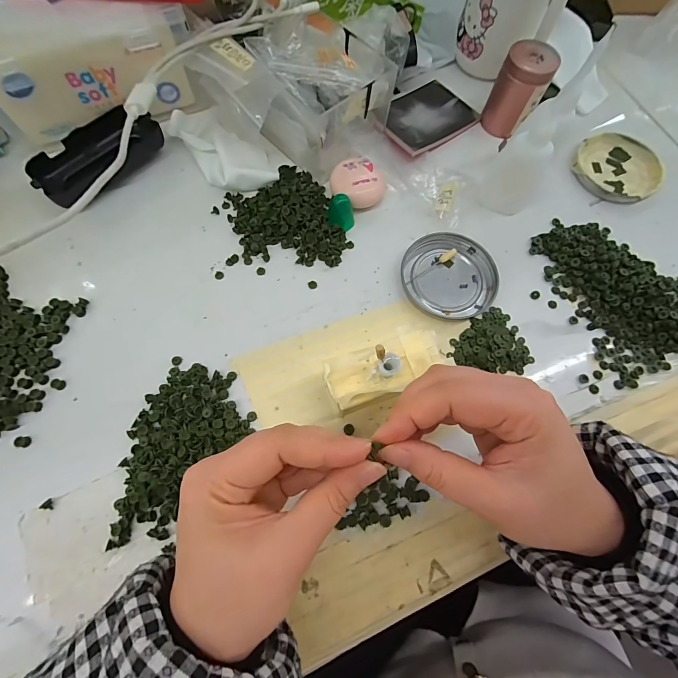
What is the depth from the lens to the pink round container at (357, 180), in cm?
31.5
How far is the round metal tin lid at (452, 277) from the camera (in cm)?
29.8
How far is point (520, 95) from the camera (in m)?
0.32
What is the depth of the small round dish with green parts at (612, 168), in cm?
34.7
